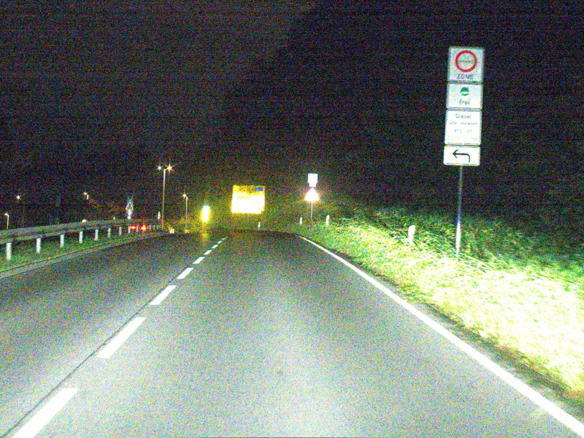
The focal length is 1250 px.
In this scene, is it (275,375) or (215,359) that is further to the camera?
(215,359)

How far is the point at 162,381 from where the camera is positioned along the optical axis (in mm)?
10531

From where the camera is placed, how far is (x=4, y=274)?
2425 cm

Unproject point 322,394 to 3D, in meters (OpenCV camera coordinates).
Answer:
(0.24, 1.38, 9.91)

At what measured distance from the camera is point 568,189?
1624 centimetres

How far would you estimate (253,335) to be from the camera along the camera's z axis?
14.0 m

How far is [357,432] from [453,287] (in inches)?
326

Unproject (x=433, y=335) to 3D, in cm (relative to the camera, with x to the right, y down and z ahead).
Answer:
(160, 131, 1418)

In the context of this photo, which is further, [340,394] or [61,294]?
[61,294]

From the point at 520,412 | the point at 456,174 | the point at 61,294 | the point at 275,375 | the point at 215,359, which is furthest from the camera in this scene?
the point at 456,174

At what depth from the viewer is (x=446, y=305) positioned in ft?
57.9

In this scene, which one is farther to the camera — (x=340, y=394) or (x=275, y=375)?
(x=275, y=375)

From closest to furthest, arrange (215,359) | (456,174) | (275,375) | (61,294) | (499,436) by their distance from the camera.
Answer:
(499,436)
(275,375)
(215,359)
(61,294)
(456,174)

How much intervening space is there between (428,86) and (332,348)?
20.0 m

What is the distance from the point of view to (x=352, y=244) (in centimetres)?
3753

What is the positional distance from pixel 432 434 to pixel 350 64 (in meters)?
58.8

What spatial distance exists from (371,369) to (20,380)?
3.08 metres

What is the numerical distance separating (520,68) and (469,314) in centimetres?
951

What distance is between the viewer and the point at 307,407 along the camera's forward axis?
9215 millimetres

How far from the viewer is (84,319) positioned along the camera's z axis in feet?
52.0

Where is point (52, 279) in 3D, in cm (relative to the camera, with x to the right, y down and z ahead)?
(-462, 116, 2414)

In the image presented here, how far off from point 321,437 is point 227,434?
0.62 metres

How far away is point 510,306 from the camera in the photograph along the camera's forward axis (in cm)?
1325
